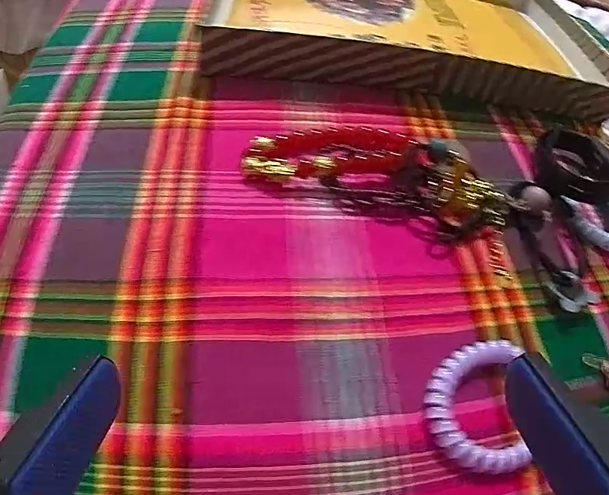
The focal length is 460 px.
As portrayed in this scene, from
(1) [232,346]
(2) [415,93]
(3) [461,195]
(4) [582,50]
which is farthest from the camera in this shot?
(4) [582,50]

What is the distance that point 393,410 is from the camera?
0.509 feet

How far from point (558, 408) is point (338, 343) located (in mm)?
96

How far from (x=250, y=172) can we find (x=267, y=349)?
0.089m

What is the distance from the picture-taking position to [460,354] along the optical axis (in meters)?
0.167

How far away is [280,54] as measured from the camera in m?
0.260

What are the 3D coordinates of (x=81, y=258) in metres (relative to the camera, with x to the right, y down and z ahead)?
(-0.094, 0.006, 0.180)

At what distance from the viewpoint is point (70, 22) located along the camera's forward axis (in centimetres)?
31.2

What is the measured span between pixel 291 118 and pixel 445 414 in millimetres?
176

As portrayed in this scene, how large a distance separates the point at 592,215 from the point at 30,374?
0.288m

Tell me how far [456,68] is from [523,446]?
8.71 inches

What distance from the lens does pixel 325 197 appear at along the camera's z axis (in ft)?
0.711

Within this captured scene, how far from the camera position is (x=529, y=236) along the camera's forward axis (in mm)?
210

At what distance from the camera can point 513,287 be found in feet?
0.638

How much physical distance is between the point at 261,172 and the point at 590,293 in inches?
6.69

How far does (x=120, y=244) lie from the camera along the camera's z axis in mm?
187

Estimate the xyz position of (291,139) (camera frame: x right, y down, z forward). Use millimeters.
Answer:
(-7, -55, 231)

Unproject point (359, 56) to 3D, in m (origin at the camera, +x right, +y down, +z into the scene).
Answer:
(0.032, -0.114, 0.259)

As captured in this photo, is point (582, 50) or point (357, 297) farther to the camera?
point (582, 50)

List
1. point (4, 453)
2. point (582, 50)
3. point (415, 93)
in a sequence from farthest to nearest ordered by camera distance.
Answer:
point (582, 50) > point (415, 93) > point (4, 453)

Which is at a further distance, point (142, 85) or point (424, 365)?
point (142, 85)

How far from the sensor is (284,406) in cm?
15.3

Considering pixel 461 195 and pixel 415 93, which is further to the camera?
pixel 415 93
